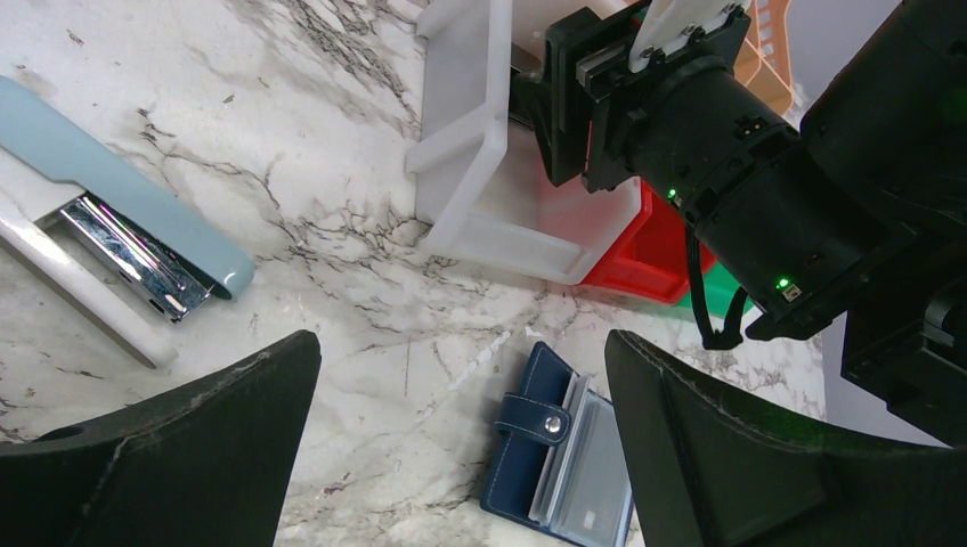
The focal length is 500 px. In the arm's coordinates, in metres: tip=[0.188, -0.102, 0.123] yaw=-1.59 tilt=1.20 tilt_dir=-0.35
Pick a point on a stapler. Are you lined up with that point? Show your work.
Stapler: at (114, 228)
Spot straight below the gripper: (314, 356)
Offset right in the image: about -0.085 m
Offset up in the image: about 0.041 m
Image right, in the arm's axes = (cos(yaw), sin(yaw)) = (cos(-1.59), sin(-1.59)) = (-0.019, -1.000)
Image up, in the arm's axes = (-sin(yaw), cos(yaw)) = (1.000, -0.019)
Move = offset right * image right + offset up * image up = -0.085 * (-0.019, -1.000) + 0.041 * (1.000, -0.019) = (0.043, 0.084) m
New position = tip + move = (0.188, -0.102) + (0.043, 0.084) = (0.231, -0.018) m
Length of the move = sqrt(0.043^2 + 0.084^2) = 0.094 m
Lined up (within 0.02 m)? 0.094 >= 0.02, so no
